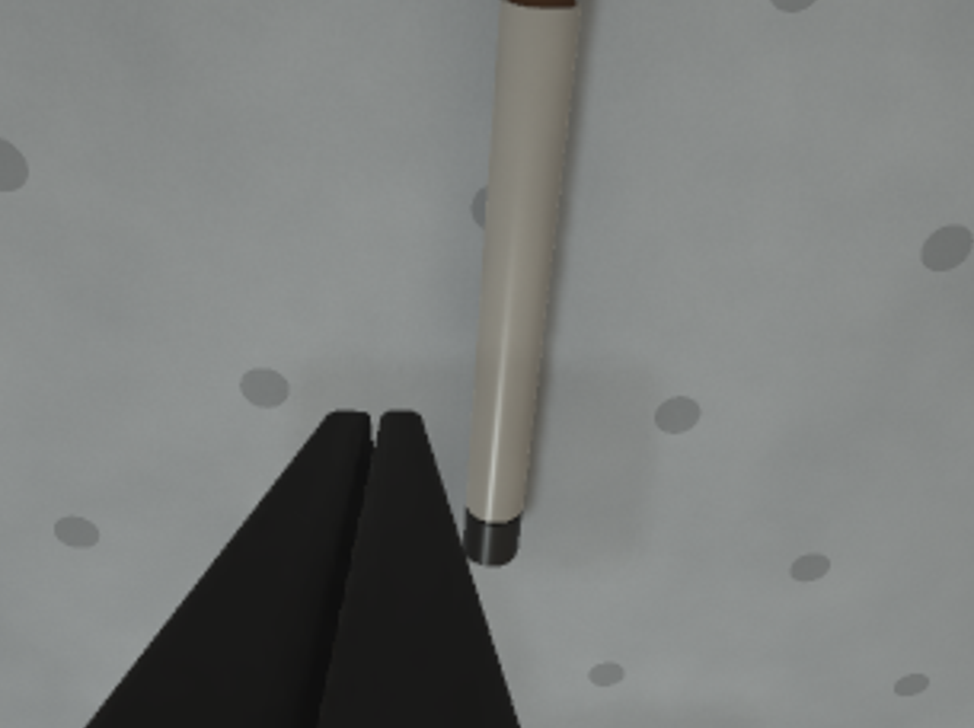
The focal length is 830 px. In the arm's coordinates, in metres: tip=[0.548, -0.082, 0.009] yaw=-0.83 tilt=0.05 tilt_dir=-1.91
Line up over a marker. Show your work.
Marker: at (522, 202)
Going straight down, the gripper lands at: (416, 178)
Error right in the image ≈ 0.018 m
Error up in the image ≈ 0.000 m
Image right, in the arm's axes = (cos(yaw), sin(yaw)) = (cos(-0.83), sin(-0.83)) = (0.675, -0.738)
Image up, in the arm's axes = (-sin(yaw), cos(yaw)) = (0.738, 0.675)
Move = error right · image right + error up · image up = 0.018 · (0.675, -0.738) + 0.000 · (0.738, 0.675) = (0.012, -0.013) m
Goal = tip + move = (0.548, -0.082) + (0.012, -0.013) = (0.560, -0.095) m
Length of the move = √(0.012² + (-0.013)²) = 0.018 m
Lined up before the move (within 0.02 m)? 0.018 < 0.02, so yes
